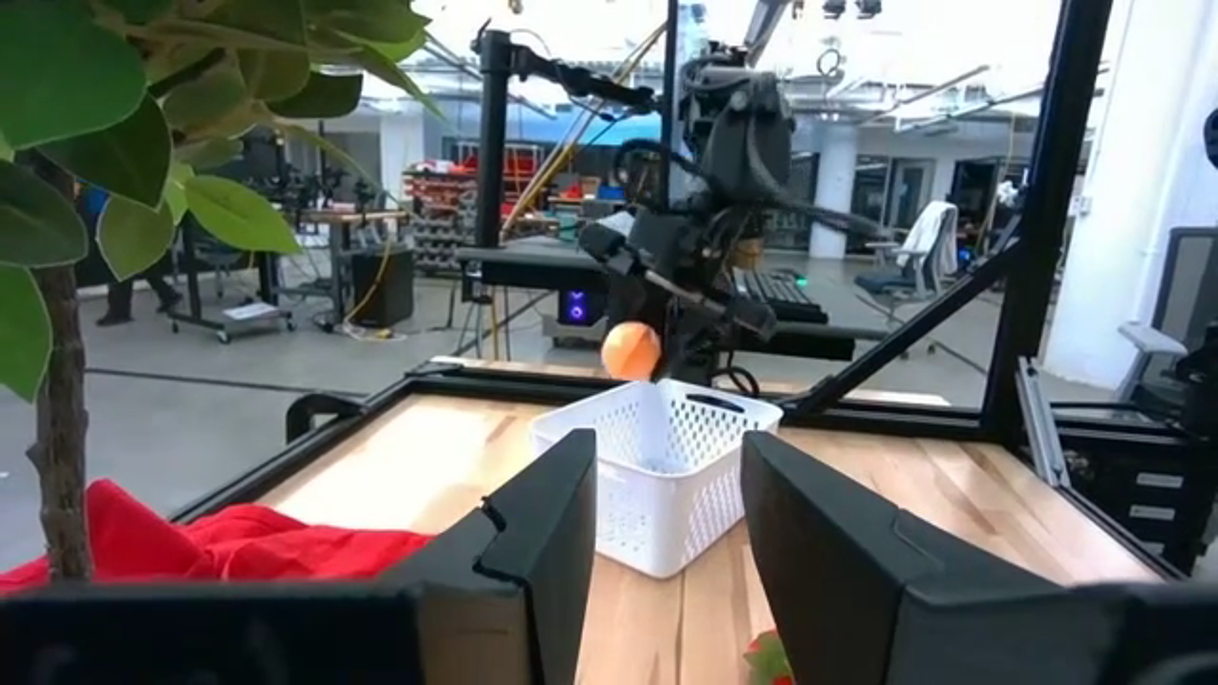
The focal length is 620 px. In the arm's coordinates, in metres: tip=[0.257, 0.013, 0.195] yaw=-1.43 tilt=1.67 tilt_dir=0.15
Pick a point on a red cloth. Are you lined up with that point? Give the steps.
Red cloth: at (248, 543)
Spot straight below the gripper: below the picture
Error right in the picture: about -0.224 m
Error up in the picture: about 0.223 m
Picture right, in the arm's axes = (cos(yaw), sin(yaw)) = (cos(-1.43), sin(-1.43)) = (0.140, -0.990)
Picture up, in the arm's axes = (-sin(yaw), cos(yaw)) = (0.990, 0.140)
Move = error right * picture right + error up * picture up = -0.224 * (0.140, -0.990) + 0.223 * (0.990, 0.140) = (0.189, 0.253) m
New position = tip + move = (0.257, 0.013) + (0.189, 0.253) = (0.446, 0.266) m
Length of the move = sqrt(0.189^2 + 0.253^2) = 0.316 m
Lined up (within 0.02 m)? 0.316 >= 0.02, so no
